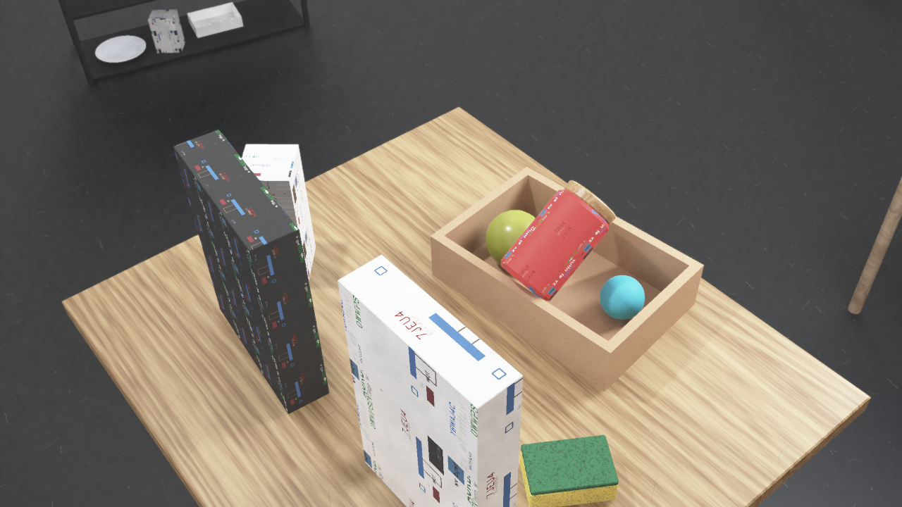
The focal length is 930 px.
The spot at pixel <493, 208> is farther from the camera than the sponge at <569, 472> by 28.6 centimetres.
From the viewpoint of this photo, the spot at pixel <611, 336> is 121.3 centimetres away.
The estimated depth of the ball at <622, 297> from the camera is 119.4 centimetres.
